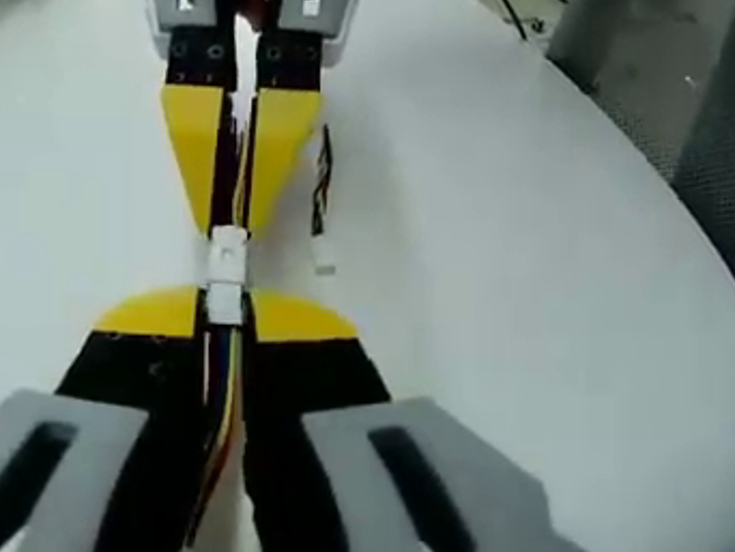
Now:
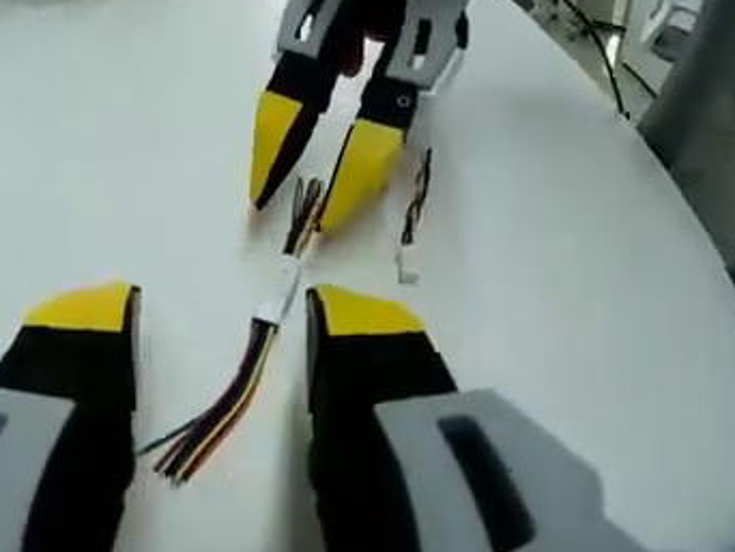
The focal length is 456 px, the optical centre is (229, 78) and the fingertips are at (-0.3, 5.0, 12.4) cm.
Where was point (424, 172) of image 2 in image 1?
[326, 151]
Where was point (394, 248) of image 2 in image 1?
[307, 239]
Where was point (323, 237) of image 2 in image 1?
[251, 232]
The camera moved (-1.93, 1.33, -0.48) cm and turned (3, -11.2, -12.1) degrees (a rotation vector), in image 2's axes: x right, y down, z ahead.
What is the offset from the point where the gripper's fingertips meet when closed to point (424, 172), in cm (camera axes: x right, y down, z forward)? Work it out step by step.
In image 1: (326, 151)
Lens distortion: too large to triangulate
Estimated depth ≈ 22.6 cm
Right of the camera ≈ 10.5 cm
Down from the camera ≈ 5.1 cm
Offset = (right, down, depth) - fingertips = (10.5, 5.1, 22.6) - (-0.3, 5.0, 12.4) = (10.8, 0.1, 10.2) cm
Would closing now pinch that exact spot? no
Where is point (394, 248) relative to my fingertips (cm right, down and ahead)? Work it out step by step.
In image 1: (307, 239)
Lens distortion: too large to triangulate
Estimated depth ≈ 18.1 cm
Right of the camera ≈ 7.3 cm
Down from the camera ≈ 7.5 cm
Offset = (right, down, depth) - fingertips = (7.3, 7.5, 18.1) - (-0.3, 5.0, 12.4) = (7.6, 2.5, 5.7) cm
Would closing now pinch that exact spot? no
